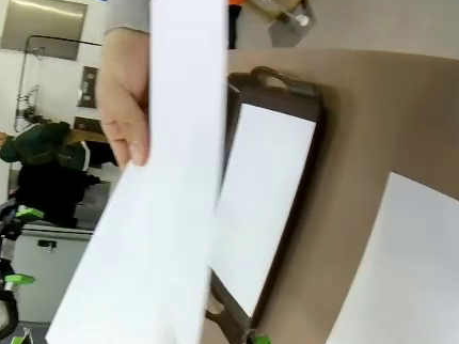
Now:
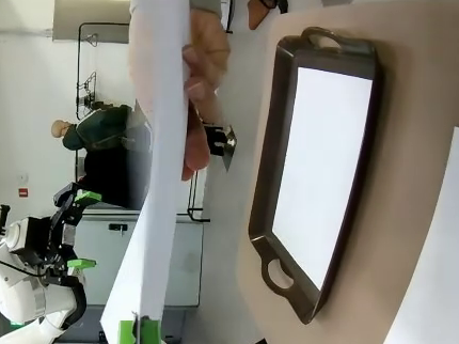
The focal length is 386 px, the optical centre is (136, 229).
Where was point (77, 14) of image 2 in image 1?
[27, 25]
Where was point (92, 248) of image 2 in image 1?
[23, 263]
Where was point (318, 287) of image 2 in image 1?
[248, 313]
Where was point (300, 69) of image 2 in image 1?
[245, 106]
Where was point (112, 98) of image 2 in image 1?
[52, 114]
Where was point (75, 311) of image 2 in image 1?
[6, 326]
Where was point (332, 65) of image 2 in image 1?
[277, 105]
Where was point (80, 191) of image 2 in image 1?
[22, 207]
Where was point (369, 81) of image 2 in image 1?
[312, 123]
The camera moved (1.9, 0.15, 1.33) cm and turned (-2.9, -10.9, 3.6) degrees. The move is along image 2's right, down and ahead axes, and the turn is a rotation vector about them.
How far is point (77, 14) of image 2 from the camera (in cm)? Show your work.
Same point in image 1: (27, 25)
Lens distortion: too large to triangulate
Estimated depth ~ 366.2 cm
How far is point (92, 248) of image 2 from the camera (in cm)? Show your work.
Same point in image 1: (23, 263)
Lens distortion: too large to triangulate
Estimated depth ~ 487.6 cm
